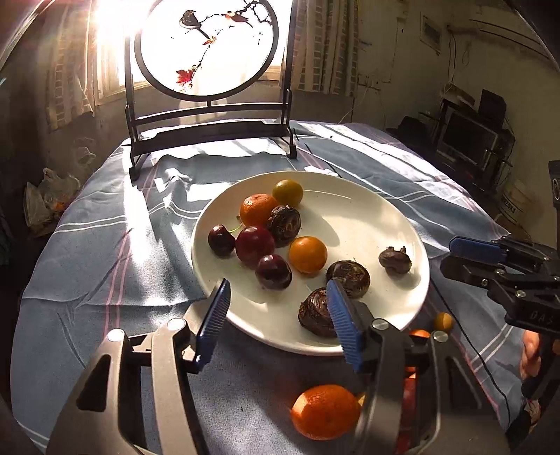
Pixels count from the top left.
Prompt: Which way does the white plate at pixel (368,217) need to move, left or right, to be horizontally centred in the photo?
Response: Left

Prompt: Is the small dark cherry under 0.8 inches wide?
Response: No

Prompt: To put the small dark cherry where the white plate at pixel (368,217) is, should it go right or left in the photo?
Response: Right

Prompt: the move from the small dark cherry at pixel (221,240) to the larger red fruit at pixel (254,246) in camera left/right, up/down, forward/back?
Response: Right: 1.3 inches, down: 0.2 inches, back: 0.3 inches

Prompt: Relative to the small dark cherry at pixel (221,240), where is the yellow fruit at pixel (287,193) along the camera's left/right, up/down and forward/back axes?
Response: Right: 2.6 inches, up: 2.2 inches, forward: 2.5 inches

